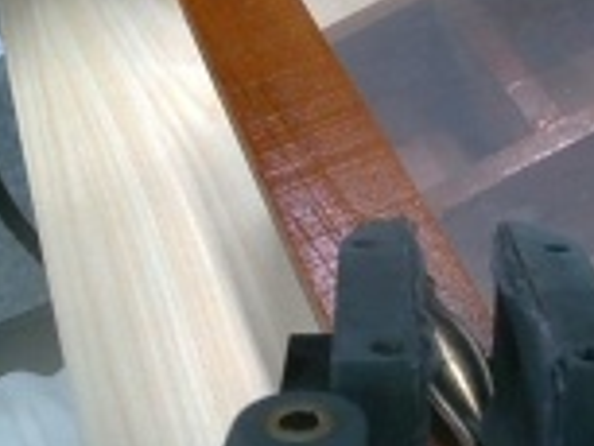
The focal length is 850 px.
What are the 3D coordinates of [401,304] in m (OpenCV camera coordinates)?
(0.011, 0.009, 0.087)

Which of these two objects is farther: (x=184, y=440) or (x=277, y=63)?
(x=184, y=440)

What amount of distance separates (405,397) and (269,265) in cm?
17.7

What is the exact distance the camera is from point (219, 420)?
0.758 feet

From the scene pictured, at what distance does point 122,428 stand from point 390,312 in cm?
17.3

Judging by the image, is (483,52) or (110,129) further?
(110,129)

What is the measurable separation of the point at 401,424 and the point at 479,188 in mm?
109

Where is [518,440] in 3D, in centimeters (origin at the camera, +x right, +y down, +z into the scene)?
(2.4, 2.3, 8.7)

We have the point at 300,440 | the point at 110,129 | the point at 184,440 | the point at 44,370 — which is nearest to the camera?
the point at 300,440

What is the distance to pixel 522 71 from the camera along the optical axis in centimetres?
19.6

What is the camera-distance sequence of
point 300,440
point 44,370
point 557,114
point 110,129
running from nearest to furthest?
1. point 300,440
2. point 557,114
3. point 110,129
4. point 44,370

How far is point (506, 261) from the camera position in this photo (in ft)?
0.321

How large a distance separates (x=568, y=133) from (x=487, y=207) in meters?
0.027

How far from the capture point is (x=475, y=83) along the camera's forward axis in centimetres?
19.7

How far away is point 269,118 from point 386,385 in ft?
0.378

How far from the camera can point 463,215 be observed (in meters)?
0.176

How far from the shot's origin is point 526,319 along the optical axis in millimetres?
86

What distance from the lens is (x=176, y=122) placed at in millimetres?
303

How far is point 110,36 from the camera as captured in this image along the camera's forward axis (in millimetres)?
344

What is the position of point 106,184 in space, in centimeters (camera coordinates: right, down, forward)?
(-6.4, -1.3, 29.8)

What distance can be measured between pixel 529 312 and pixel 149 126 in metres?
0.237

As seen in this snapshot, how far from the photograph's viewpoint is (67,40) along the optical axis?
351 mm

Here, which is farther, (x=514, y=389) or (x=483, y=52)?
(x=483, y=52)
